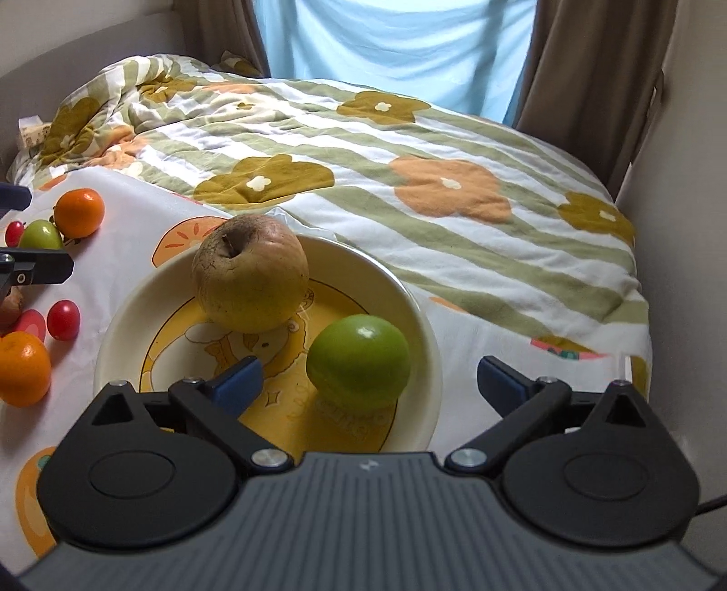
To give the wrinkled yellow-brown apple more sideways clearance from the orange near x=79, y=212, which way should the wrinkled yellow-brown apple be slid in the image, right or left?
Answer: right
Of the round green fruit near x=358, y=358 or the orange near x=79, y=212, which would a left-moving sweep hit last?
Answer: the orange
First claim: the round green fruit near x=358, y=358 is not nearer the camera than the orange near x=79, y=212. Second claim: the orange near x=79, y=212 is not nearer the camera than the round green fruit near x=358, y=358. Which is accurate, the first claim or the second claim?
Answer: the second claim
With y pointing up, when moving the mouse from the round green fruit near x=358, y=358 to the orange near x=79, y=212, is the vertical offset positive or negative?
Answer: positive
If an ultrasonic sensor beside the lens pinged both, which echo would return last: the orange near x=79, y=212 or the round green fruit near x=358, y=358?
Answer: the orange
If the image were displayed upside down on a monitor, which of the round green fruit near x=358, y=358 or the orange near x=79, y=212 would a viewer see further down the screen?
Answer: the orange
